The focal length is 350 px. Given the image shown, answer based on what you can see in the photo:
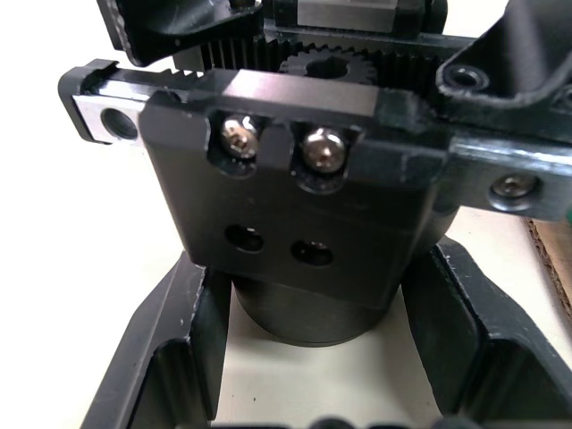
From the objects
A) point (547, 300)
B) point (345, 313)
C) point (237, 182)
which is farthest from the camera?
point (547, 300)

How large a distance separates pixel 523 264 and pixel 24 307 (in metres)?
0.145

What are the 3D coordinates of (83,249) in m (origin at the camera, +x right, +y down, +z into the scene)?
(-0.063, 0.012, 0.110)

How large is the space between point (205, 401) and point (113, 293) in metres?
0.050

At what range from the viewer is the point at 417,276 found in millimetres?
75

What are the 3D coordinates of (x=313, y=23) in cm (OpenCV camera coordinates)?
(0.5, -3.6, 6.7)

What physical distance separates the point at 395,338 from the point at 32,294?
102mm

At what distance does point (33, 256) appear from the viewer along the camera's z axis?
0.109 meters

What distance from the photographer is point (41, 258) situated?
0.354 feet

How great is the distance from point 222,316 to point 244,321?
1.9cm

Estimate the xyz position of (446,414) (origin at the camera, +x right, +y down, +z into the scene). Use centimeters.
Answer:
(3.1, 3.8, 6.5)

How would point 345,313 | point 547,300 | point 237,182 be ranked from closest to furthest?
point 237,182
point 345,313
point 547,300

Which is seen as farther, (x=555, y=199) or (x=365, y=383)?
(x=365, y=383)

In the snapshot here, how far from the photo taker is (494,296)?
0.062m

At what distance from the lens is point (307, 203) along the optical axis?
0.049 metres

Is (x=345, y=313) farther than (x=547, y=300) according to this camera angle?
No

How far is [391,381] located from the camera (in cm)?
8.2

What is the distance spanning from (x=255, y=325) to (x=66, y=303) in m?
0.054

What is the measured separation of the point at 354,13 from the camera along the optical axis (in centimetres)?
6.4

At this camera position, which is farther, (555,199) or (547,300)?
(547,300)

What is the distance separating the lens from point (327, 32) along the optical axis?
66 mm

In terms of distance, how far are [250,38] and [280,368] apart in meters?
0.074

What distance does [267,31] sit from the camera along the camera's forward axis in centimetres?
6.7
